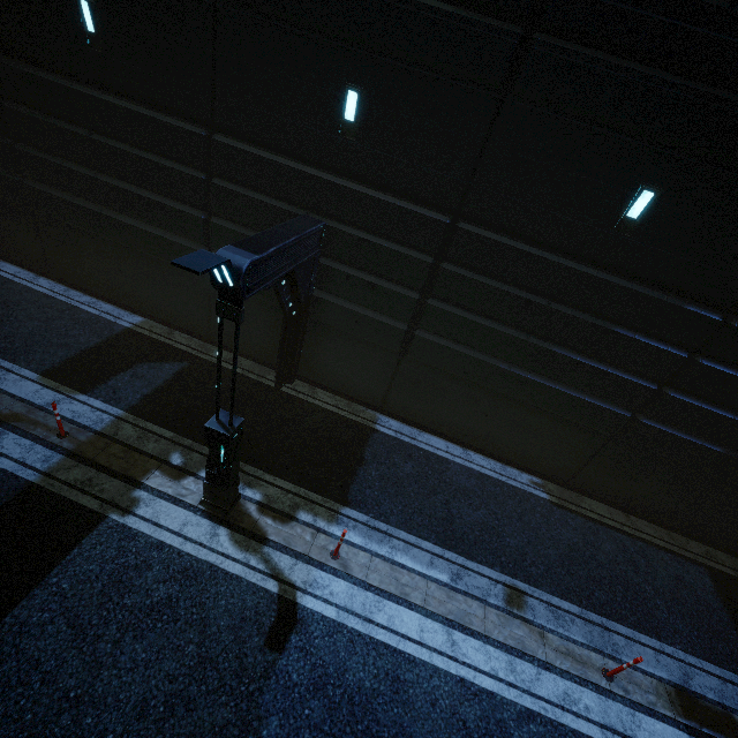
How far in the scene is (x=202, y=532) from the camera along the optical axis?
728 centimetres

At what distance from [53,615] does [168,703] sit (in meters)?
2.29

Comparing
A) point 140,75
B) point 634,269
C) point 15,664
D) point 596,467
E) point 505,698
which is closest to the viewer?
point 15,664

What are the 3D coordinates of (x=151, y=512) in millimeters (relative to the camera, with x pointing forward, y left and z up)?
(7312, 4308, -2845)

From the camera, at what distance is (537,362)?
9141 millimetres

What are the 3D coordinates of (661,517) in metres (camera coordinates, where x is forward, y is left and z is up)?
(10.77, -8.53, -4.33)

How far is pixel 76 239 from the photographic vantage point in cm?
1134

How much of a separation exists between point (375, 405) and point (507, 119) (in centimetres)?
780

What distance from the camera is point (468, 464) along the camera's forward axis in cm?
1072

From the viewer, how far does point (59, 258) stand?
11953 millimetres

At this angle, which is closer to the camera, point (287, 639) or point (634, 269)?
point (287, 639)

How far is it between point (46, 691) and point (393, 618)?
5266mm

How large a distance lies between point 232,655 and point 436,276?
830 centimetres

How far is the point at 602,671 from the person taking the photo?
718cm

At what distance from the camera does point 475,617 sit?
24.1 feet

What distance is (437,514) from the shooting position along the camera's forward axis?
9.05 meters

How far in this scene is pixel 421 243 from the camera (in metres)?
8.44

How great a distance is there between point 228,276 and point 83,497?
234 inches

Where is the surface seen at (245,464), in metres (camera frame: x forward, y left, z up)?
(8.74, 2.94, -2.25)

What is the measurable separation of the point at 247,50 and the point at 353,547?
10.6 m

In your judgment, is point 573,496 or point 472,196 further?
point 573,496

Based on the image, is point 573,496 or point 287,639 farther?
point 573,496

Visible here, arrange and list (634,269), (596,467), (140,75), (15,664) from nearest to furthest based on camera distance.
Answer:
(15,664), (634,269), (140,75), (596,467)
